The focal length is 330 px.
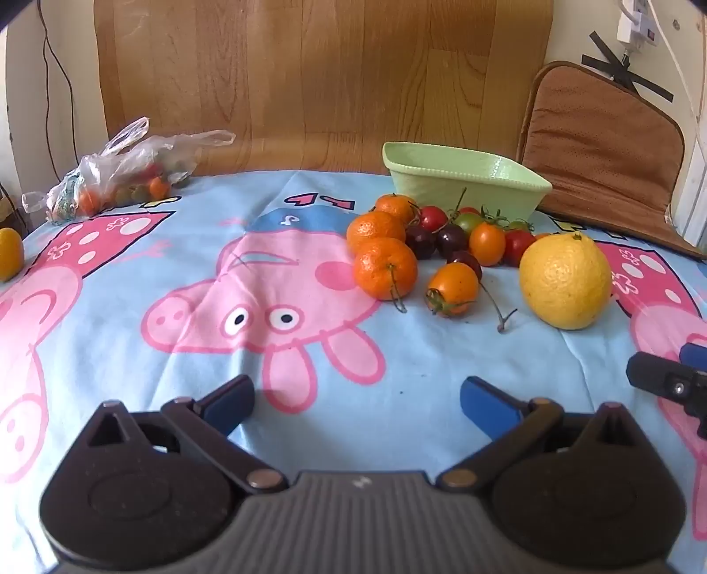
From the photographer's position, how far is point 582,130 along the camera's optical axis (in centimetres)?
37.8

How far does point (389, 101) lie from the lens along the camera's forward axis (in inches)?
16.34

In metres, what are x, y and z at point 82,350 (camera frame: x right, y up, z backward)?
(-0.182, -0.030, -0.155)

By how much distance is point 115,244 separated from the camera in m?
0.261

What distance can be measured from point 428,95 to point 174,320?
1.444ft

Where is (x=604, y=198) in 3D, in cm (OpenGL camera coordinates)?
(41.2, 18.0, -42.6)

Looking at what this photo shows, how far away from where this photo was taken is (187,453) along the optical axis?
0.073 m

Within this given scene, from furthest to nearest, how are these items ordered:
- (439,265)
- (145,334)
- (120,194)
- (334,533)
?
(120,194)
(439,265)
(145,334)
(334,533)

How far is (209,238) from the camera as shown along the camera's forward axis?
0.267 metres

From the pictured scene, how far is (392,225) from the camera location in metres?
0.219

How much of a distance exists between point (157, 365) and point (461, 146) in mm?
488

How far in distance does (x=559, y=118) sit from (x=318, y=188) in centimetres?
38.3

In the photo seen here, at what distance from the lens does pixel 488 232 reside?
22.8 cm

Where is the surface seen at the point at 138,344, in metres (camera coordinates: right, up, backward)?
(-0.135, -0.025, -0.164)

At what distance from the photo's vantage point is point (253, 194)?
0.352 meters

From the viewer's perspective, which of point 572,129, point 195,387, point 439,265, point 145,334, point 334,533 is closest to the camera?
point 334,533

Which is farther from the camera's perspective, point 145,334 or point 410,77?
point 410,77

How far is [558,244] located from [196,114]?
1.793 feet

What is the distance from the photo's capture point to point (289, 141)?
462 millimetres

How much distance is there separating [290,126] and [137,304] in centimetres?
37.6

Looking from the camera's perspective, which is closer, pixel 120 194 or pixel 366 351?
pixel 366 351

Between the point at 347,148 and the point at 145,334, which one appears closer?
the point at 145,334

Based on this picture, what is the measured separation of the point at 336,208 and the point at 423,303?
0.511ft
